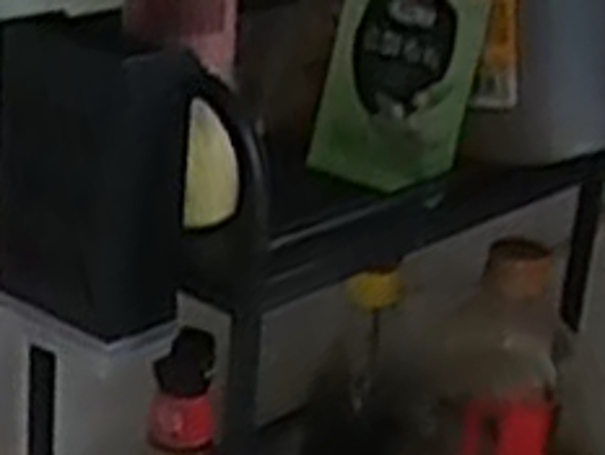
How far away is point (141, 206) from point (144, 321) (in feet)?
0.18

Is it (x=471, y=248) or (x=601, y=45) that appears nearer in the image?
(x=601, y=45)

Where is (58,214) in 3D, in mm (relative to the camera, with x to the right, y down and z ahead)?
(-105, -6, 669)

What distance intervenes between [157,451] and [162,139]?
22.8 cm

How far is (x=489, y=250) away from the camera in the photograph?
86.0 centimetres

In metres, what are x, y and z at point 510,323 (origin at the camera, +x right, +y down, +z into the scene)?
(0.114, 0.053, 0.857)

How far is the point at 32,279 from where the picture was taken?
68.8 cm

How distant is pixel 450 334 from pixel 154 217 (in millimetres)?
259

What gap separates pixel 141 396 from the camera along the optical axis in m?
0.82

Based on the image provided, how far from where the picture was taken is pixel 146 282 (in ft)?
2.25

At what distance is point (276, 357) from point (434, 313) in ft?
0.39

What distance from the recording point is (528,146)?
0.79 meters

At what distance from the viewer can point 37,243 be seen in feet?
2.23

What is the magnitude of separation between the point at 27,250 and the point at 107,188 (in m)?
0.06

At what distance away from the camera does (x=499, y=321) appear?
33.85 inches

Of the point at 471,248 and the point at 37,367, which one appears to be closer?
the point at 37,367

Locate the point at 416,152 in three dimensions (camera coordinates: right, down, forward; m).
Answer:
(0.057, -0.038, 0.789)

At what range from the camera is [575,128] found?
30.60 inches

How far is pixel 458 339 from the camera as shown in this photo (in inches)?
34.67

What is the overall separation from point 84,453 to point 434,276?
0.734ft
